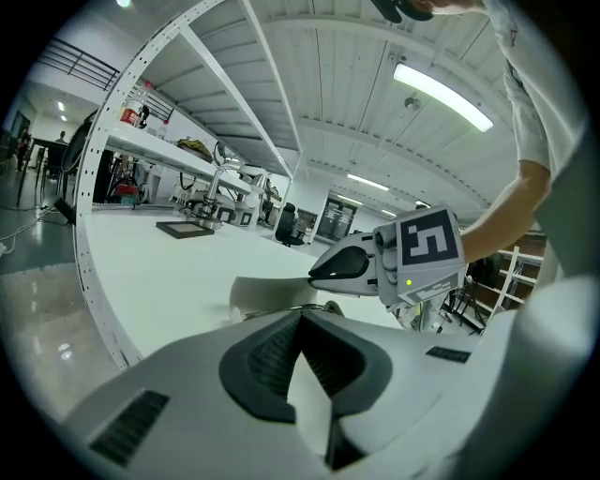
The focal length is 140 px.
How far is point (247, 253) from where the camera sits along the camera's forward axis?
39.5 centimetres

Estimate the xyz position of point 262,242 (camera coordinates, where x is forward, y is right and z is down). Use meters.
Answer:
(0.584, -0.154, 0.019)

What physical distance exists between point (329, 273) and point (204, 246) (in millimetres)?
313

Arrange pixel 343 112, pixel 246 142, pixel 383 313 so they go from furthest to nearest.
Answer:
pixel 343 112 → pixel 246 142 → pixel 383 313

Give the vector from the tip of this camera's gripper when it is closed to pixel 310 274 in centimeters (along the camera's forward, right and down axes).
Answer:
(10.6, 1.1, 0.4)

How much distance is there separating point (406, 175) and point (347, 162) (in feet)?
5.235

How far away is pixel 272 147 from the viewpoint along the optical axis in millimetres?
1077

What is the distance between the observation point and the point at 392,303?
13.1 centimetres

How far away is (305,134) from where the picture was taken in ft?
9.408

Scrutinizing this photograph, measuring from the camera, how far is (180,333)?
100 mm

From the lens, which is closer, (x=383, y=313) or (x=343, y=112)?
(x=383, y=313)

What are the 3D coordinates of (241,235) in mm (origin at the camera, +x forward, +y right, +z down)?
(568, -239, -8)

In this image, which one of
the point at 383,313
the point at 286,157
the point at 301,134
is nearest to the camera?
the point at 383,313

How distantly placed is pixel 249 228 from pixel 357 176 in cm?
318.4

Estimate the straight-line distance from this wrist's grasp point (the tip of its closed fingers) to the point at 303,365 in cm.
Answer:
8.4

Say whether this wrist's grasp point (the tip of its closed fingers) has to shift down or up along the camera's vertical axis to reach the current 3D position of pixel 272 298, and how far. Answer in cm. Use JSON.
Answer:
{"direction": "down", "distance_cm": 2.7}

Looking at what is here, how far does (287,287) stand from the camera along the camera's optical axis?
189mm

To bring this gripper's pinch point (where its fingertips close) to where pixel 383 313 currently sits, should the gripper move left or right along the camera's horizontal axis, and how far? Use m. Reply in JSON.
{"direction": "right", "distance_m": 0.198}

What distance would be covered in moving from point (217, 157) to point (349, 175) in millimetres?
3253

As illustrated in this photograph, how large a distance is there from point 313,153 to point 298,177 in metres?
0.939

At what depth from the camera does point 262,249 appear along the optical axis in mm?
484

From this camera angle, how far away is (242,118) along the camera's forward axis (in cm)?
73.4

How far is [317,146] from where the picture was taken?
3241mm

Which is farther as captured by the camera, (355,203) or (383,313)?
(355,203)

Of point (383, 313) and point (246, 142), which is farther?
point (246, 142)

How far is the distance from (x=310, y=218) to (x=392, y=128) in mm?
3145

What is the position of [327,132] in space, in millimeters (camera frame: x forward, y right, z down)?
(2309, 558, -2013)
